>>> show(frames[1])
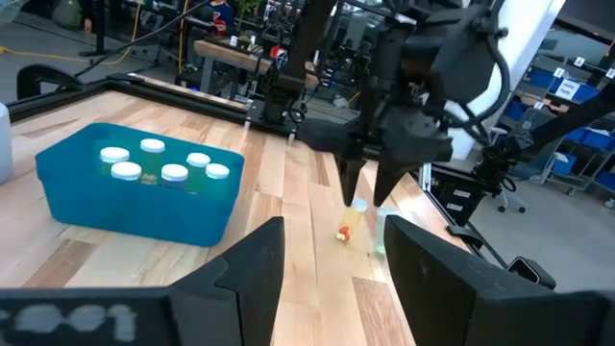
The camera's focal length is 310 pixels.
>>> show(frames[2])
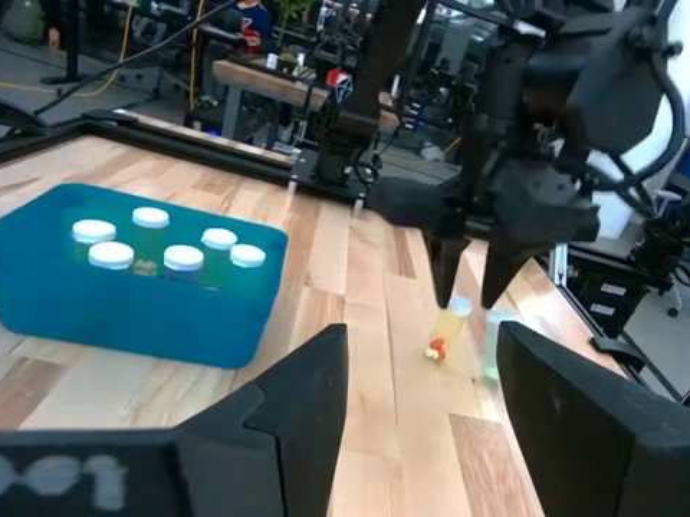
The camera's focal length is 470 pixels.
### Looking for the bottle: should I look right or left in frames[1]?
left

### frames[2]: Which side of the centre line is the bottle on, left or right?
left

